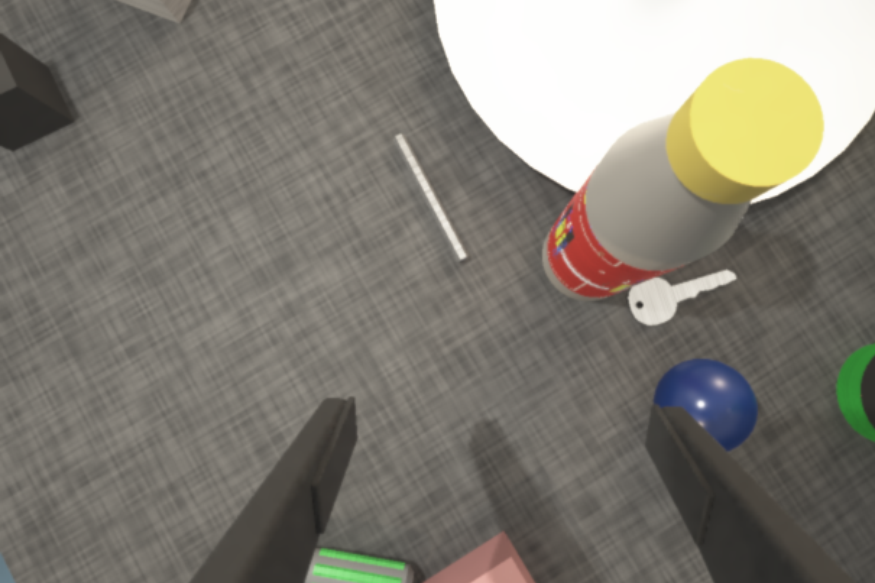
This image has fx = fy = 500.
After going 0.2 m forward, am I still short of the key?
no
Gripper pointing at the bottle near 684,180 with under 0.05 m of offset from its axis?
no
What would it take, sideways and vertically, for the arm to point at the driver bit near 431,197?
It needs 0.029 m left and 0.042 m up.
